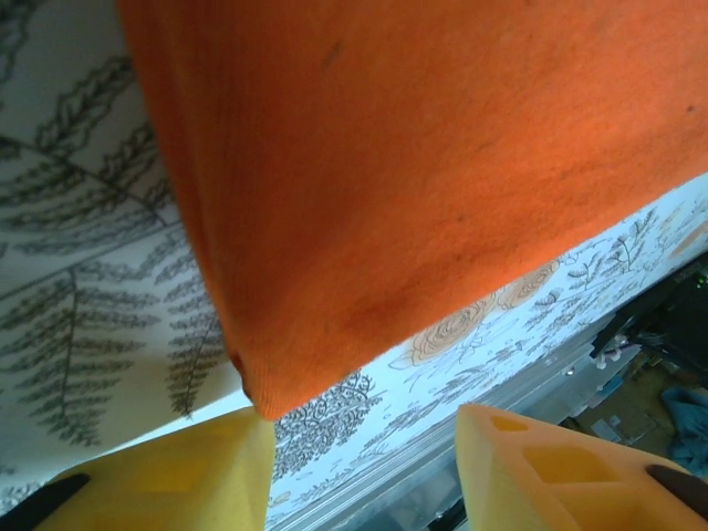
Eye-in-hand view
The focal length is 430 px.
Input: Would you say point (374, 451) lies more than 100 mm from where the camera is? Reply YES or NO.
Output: YES
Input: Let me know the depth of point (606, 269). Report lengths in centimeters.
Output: 22.1 cm
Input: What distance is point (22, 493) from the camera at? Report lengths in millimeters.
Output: 80 mm
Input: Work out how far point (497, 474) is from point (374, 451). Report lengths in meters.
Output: 0.152 m
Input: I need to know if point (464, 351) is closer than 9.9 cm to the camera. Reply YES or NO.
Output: NO
